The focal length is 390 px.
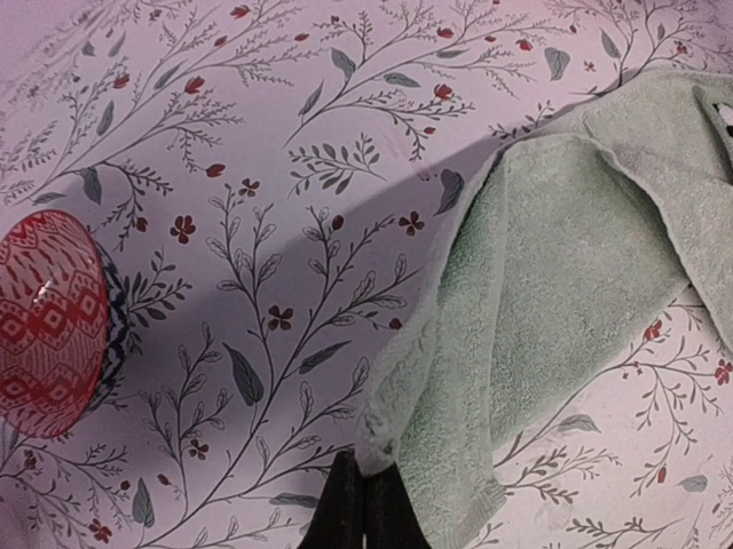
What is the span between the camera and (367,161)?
20.9cm

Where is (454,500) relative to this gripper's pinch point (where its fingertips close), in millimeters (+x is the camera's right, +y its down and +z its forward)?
(39, 47, 50)

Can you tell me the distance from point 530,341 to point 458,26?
0.21 m

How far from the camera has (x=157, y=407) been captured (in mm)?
189

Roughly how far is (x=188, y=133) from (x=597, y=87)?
0.27 m

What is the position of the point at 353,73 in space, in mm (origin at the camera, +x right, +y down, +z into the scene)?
(-6, -122, 223)

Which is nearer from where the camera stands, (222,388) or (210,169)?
(222,388)

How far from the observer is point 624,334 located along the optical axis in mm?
176

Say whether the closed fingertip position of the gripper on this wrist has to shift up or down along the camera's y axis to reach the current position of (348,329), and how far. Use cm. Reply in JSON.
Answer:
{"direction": "up", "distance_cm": 2.2}

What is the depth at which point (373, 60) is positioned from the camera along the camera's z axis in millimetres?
224

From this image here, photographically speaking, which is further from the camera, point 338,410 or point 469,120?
point 469,120

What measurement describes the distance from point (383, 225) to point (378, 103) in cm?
7.7

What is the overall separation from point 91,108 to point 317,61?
184 millimetres

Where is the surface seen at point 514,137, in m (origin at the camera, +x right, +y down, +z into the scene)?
(0.089, -0.076, 0.207)

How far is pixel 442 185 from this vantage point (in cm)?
20.4

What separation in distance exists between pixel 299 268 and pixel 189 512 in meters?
0.15

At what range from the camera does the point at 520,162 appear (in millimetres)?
188

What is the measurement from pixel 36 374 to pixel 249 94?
0.20 metres

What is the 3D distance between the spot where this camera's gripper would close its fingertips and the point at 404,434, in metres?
0.05

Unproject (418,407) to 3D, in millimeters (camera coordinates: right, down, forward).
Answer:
(22, 54, 144)

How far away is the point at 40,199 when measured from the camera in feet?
0.73

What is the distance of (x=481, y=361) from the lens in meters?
0.17

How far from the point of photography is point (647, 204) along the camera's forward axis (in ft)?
0.59

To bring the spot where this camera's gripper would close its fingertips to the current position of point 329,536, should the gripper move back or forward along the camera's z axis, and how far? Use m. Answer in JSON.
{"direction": "back", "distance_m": 0.036}

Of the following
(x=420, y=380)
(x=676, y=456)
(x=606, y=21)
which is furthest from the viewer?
(x=606, y=21)

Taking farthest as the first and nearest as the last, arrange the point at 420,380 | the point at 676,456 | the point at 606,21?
the point at 606,21 → the point at 676,456 → the point at 420,380

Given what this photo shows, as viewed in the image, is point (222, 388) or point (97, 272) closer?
point (97, 272)
